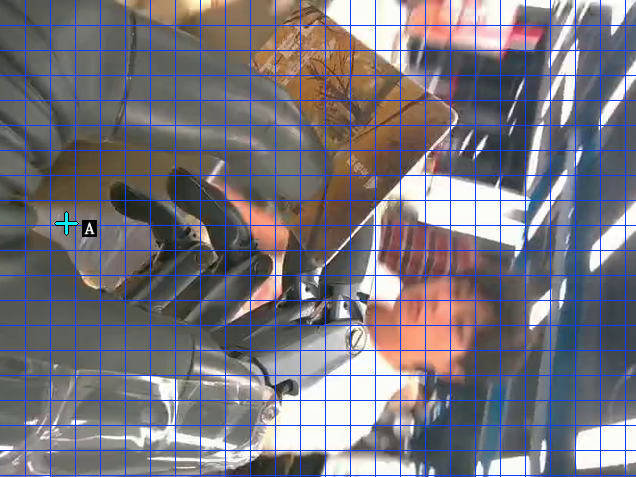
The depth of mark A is 48 cm.
